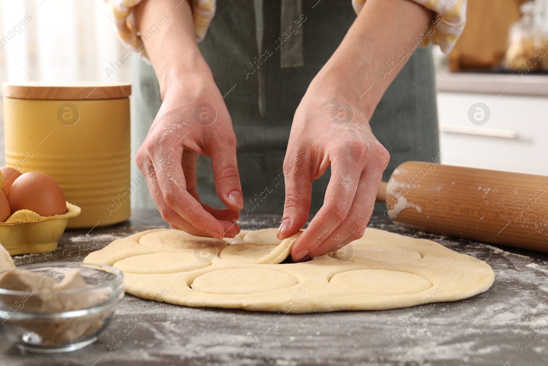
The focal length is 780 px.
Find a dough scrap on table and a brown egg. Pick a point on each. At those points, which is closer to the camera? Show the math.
Dough scrap on table: at (292, 282), depth ~ 65.6 cm
Brown egg: at (37, 195), depth ~ 73.7 cm
Depths: 65.6 < 73.7
Answer: dough scrap on table
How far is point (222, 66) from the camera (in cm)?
100.0
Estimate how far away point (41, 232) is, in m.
0.735
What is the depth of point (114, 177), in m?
0.849
